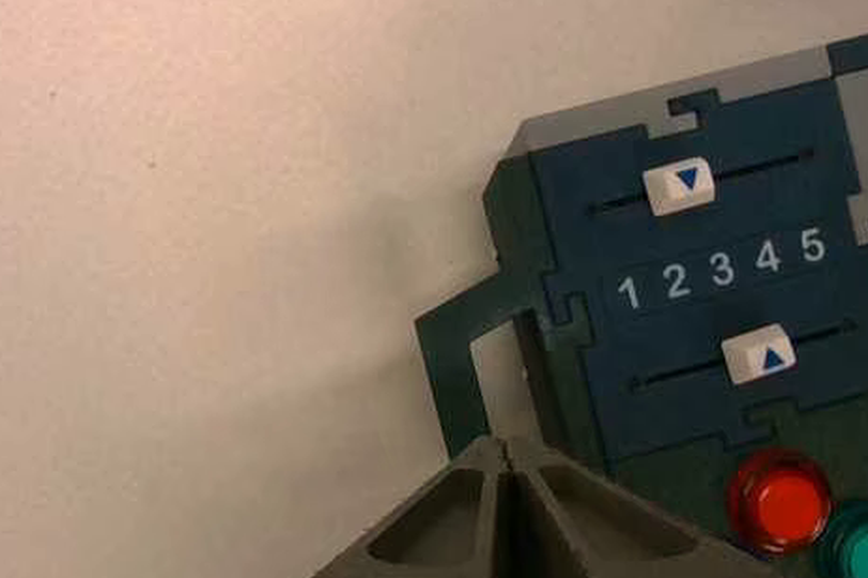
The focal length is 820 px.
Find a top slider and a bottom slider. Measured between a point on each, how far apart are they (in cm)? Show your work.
Top slider: pixel (681, 182), depth ≈ 24.2 cm
Bottom slider: pixel (759, 355), depth ≈ 23.9 cm
Difference across the image ≈ 5.6 cm
Depth difference = 24.2 - 23.9 = 0.3 cm
Distance = √(difference across the image² + depth difference²) = √(5.6² + 0.3²) = 5.6 cm
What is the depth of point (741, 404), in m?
0.25
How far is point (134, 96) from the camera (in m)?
0.33
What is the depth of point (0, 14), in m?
0.33
